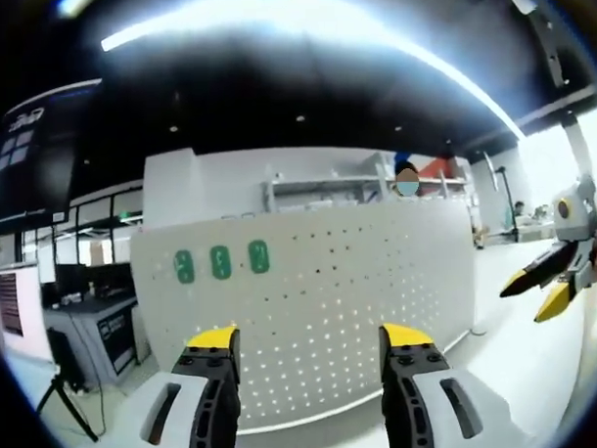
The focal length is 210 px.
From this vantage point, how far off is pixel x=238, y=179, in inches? 107.3
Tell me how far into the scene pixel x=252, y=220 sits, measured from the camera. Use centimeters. 27.3
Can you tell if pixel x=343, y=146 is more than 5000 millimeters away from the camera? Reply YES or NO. NO
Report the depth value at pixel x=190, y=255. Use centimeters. 24.5
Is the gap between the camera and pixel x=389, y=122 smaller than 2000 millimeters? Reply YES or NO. NO
